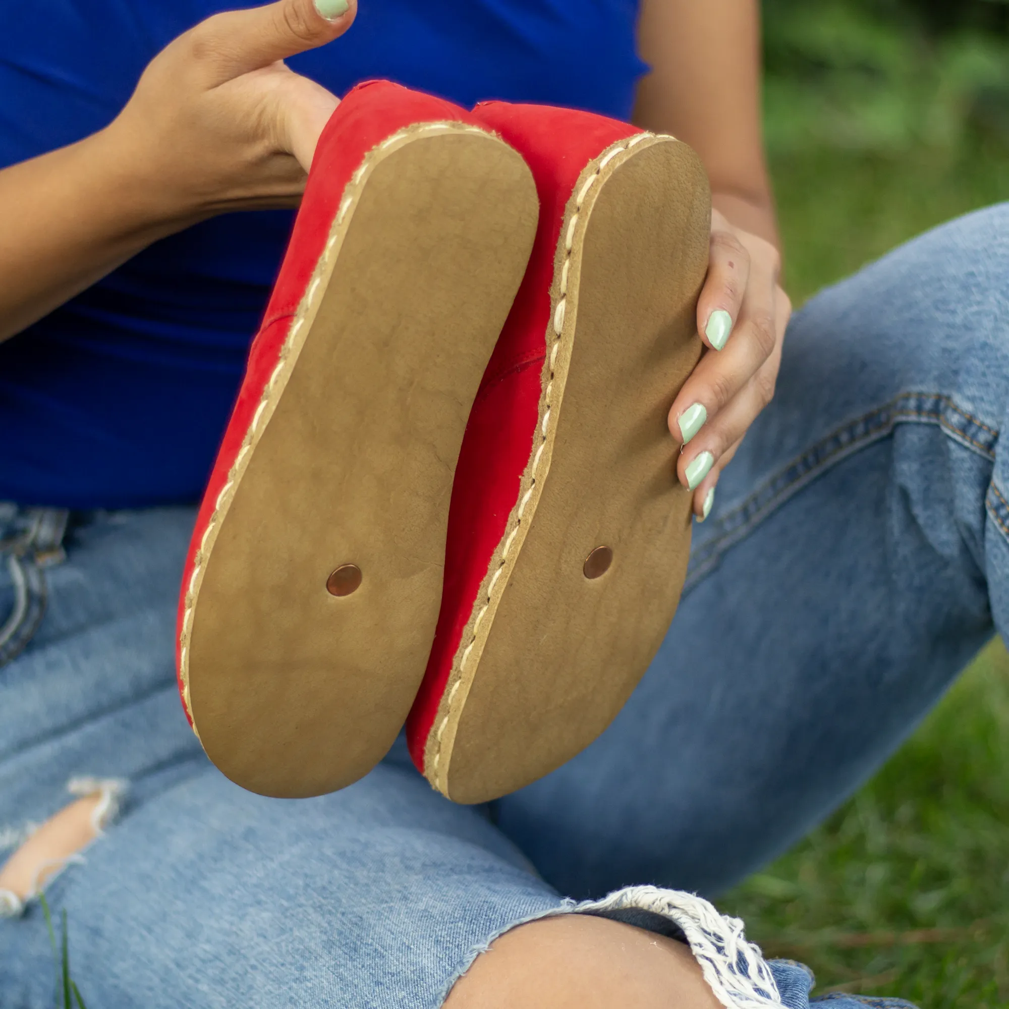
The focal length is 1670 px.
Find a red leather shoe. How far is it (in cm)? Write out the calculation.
Pixel: (349, 445)
Opposite edges: (263, 793), (440, 102)
Size in pixels = √((440 − 263)² + (793 − 102)²) = 713 px
Actual size ≈ 24.5 cm
Depth = focal length × actual size ÷ size in pixels = 1670 × 24.5 ÷ 713 = 57.4 cm
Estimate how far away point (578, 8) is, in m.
0.768
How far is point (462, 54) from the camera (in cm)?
75.0
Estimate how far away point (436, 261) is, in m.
0.561
